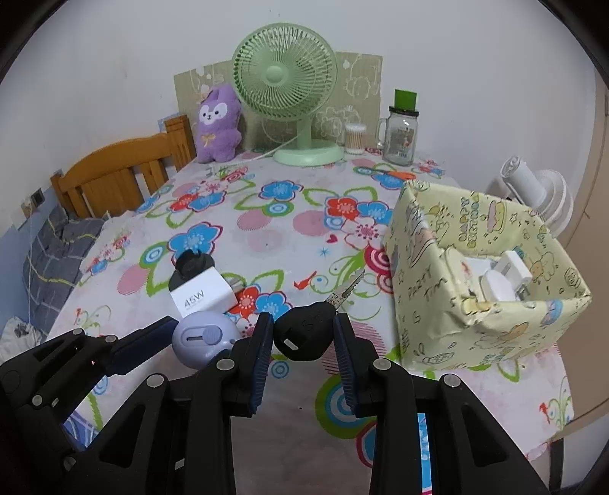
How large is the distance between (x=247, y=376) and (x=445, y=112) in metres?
0.76

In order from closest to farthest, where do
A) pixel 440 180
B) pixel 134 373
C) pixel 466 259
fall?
1. pixel 134 373
2. pixel 466 259
3. pixel 440 180

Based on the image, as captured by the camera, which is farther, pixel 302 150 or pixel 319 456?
pixel 302 150

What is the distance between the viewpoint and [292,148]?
1.727ft

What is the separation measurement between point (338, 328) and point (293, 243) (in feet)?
0.66

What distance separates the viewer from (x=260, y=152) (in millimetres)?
588

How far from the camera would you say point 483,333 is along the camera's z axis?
10.8 cm

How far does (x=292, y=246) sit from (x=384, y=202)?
185 millimetres

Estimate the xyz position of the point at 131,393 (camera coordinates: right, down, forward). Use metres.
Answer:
(-0.165, 0.127, 0.153)

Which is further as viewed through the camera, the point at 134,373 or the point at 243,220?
the point at 243,220

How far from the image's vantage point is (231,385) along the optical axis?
7.2 centimetres

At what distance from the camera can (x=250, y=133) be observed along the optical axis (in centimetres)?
60.6

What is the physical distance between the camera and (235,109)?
0.50 meters

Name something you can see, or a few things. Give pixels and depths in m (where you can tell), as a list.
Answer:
- white fan [536, 190]
- key [304, 335]: 0.115 m
- yellow paper-wrapped box [437, 289]: 0.121 m

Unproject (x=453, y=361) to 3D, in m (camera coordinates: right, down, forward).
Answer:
(0.116, 0.077, 0.142)

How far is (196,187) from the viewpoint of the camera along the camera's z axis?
0.45 metres

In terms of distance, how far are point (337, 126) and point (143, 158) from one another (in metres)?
0.65

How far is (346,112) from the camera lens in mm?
545
